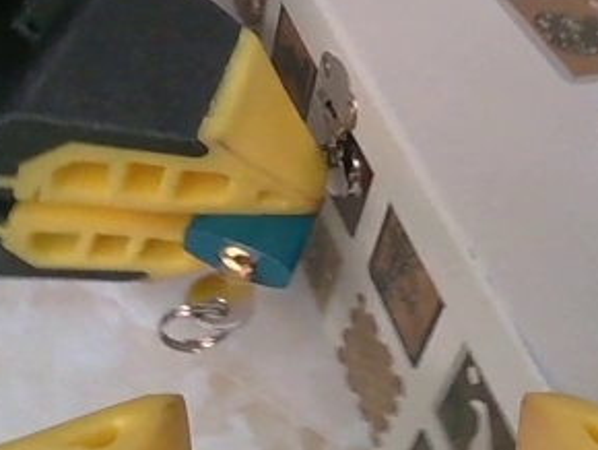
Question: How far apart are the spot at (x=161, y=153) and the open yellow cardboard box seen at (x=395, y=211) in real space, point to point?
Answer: I don't see the open yellow cardboard box anywhere in the frame.

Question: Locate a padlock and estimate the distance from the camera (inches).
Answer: (x=269, y=246), 6.9 in

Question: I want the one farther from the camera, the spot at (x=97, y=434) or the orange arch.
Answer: I'd need a view that shows the orange arch, and this one doesn't.

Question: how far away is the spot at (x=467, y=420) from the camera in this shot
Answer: Roughly 6.3 in from the viewpoint.

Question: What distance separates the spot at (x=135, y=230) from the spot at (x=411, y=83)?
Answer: ~2.6 in

